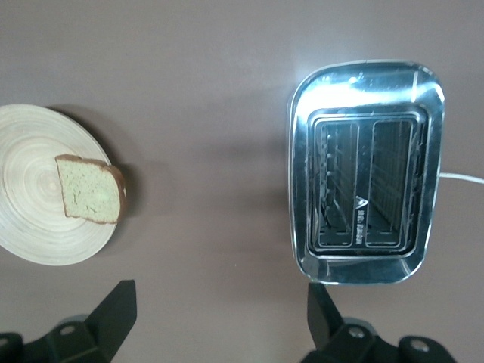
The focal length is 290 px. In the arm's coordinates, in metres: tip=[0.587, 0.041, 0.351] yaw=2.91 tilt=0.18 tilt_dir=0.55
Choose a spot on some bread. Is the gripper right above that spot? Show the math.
Bread: at (91, 183)
Where the gripper would land: (261, 168)
Error right in the picture ≈ -0.286 m
Error up in the picture ≈ -0.020 m
Picture right, in the arm's axes = (cos(yaw), sin(yaw)) = (cos(2.91), sin(2.91)) = (-0.973, 0.230)
Picture up, in the arm's axes = (-sin(yaw), cos(yaw)) = (-0.230, -0.973)
Move = error right * picture right + error up * picture up = -0.286 * (-0.973, 0.230) + (-0.020) * (-0.230, -0.973) = (0.283, -0.046) m
Target = tip + move = (0.587, 0.041) + (0.283, -0.046) = (0.870, -0.005) m
Distance to move = sqrt(0.283^2 + (-0.046)^2) = 0.287 m
Lined up (within 0.02 m)? 0.287 >= 0.02, so no
